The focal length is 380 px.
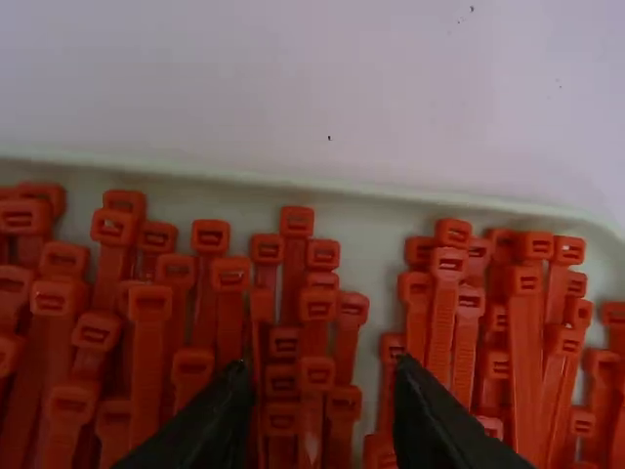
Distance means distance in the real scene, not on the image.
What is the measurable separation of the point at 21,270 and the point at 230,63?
0.253ft

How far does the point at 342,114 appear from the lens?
0.117 metres

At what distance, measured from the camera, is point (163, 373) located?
0.306ft

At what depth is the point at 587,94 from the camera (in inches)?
5.27

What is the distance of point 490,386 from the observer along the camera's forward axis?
10.9cm

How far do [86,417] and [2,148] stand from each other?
0.068m

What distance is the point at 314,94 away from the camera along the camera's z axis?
0.381 feet

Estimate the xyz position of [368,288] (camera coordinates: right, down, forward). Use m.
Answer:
(0.014, 0.014, 0.110)

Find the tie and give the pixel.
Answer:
(147, 293)

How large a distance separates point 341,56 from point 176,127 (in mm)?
55

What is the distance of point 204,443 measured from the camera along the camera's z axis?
2.38 inches

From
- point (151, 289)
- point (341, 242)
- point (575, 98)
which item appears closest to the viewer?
point (151, 289)

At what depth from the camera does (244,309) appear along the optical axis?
0.100 metres

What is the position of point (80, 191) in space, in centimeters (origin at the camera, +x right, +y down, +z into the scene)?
(-6.2, -1.2, 9.7)

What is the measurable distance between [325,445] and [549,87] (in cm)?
13.6

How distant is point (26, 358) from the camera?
0.290 feet

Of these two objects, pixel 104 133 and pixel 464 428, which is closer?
pixel 464 428
